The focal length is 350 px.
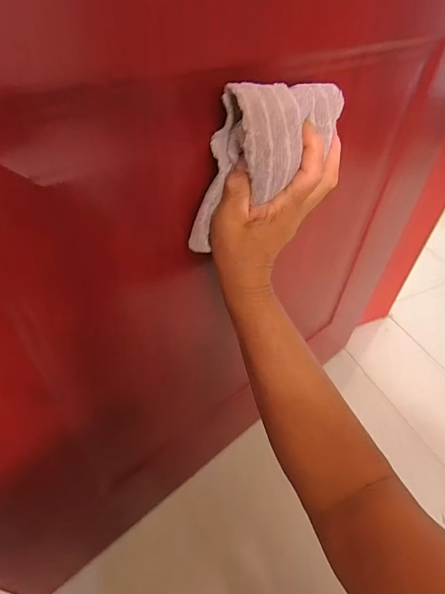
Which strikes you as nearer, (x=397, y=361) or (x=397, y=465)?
(x=397, y=465)

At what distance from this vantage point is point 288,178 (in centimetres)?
26.1

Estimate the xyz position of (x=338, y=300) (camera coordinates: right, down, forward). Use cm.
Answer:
(23.0, 0.6, 69.6)

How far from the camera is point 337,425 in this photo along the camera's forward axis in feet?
0.950

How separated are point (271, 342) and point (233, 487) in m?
0.539

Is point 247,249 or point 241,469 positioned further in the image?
point 241,469

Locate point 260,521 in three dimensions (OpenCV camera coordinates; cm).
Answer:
(7.5, 44.5, 69.6)

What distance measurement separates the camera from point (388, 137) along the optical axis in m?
0.457

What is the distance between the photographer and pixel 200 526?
685mm

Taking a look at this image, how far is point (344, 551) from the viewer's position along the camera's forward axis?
272 millimetres

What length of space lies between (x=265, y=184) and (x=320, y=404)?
0.602 feet

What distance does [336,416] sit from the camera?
292 mm

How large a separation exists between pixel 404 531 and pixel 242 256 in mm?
231

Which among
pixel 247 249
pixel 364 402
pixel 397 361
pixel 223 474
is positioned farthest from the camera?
pixel 397 361

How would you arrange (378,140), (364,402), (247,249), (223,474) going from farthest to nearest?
(364,402)
(223,474)
(378,140)
(247,249)

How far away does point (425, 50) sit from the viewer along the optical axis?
0.385 m

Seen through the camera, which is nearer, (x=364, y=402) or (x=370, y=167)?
(x=370, y=167)

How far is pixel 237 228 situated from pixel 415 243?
0.772 metres

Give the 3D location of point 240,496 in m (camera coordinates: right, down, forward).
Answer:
(0.036, 0.403, 0.708)

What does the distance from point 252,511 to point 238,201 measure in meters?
0.661

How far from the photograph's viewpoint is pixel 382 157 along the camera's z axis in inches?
18.68

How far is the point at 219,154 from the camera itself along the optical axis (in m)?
0.260

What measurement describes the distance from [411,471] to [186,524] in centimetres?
47.9
